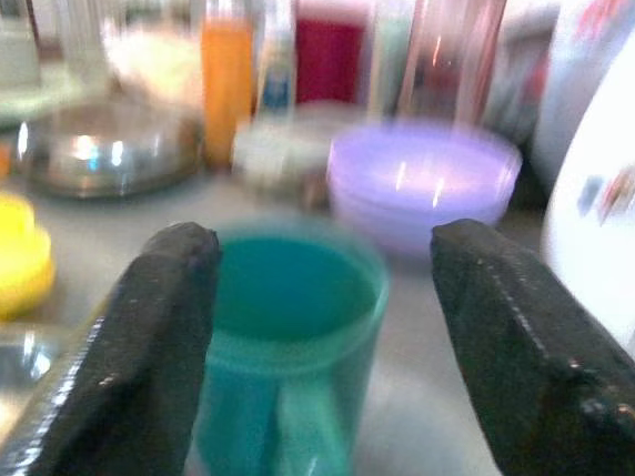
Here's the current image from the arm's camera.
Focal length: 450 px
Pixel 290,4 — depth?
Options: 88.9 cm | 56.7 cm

56.7 cm

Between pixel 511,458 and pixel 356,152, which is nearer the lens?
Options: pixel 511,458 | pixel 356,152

pixel 511,458

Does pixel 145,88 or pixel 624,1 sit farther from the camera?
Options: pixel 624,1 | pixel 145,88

pixel 145,88

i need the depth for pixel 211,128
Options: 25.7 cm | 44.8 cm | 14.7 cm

44.8 cm

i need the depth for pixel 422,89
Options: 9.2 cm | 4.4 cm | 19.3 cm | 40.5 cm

40.5 cm

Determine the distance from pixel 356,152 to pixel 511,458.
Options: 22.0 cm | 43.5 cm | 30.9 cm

30.9 cm

